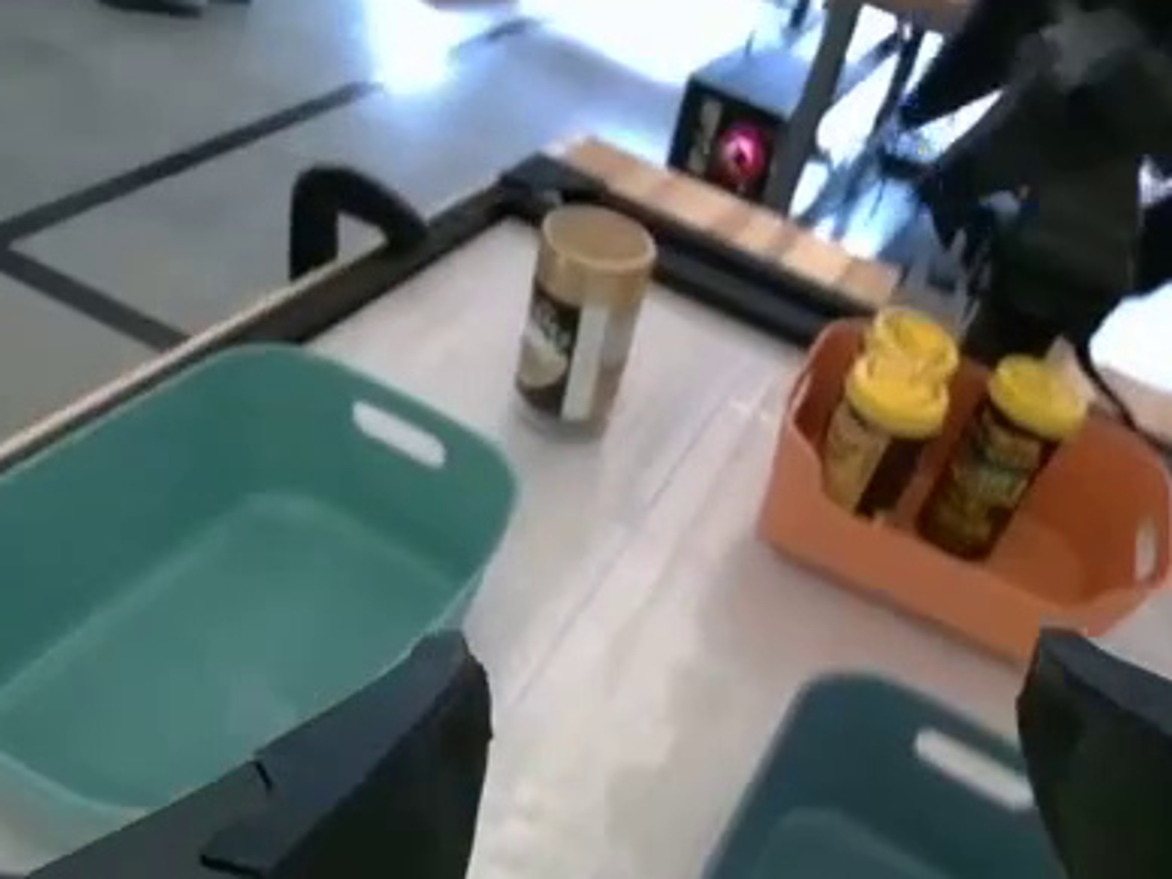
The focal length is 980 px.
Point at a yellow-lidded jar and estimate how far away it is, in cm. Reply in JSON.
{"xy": [889, 412], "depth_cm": 45.8}
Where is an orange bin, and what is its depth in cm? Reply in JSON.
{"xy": [1079, 563], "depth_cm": 56.7}
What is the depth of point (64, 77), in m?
2.452
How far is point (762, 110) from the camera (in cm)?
212.8
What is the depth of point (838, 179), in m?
2.729
